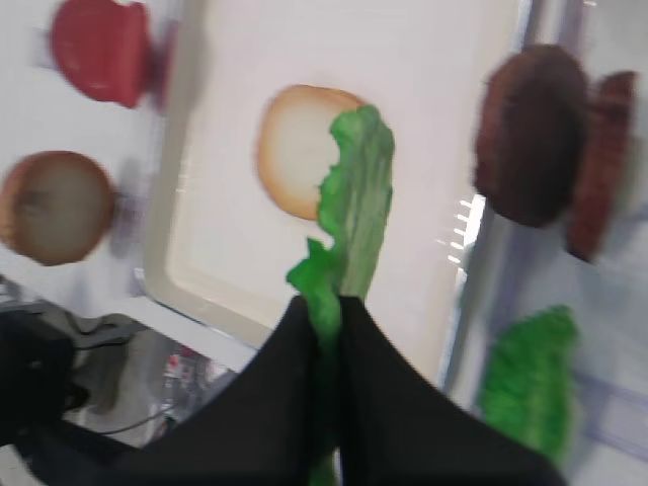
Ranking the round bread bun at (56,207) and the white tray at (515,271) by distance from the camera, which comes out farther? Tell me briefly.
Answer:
The round bread bun lies farther out.
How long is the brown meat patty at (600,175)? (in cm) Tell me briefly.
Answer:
Looks like 8.4 cm.
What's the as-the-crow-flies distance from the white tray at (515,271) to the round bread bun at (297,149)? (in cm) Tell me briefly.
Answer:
Approximately 16.6 cm.
